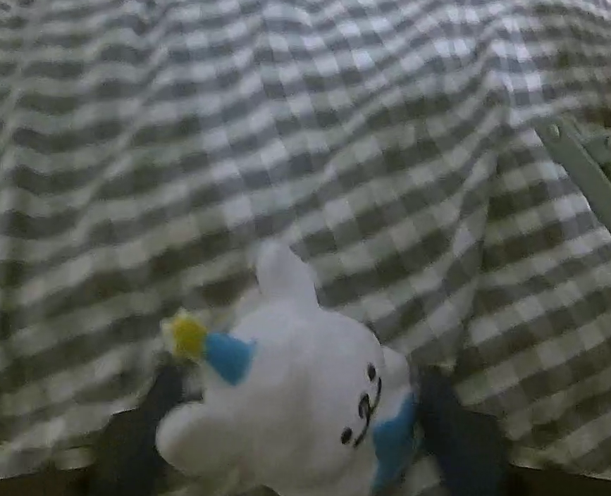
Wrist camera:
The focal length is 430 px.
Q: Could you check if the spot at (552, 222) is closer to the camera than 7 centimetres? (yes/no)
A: No.
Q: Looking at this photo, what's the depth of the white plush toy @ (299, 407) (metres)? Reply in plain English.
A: From the lens, the white plush toy @ (299, 407) is about 0.074 metres away.
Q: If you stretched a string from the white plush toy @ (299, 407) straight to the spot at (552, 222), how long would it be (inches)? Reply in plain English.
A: Measured point to point, the white plush toy @ (299, 407) and the spot at (552, 222) are 5.1 inches apart.
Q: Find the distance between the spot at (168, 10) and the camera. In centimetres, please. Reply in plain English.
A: The z-distance from the camera to the spot at (168, 10) is 17.2 centimetres.
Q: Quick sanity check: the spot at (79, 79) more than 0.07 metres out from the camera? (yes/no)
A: Yes.
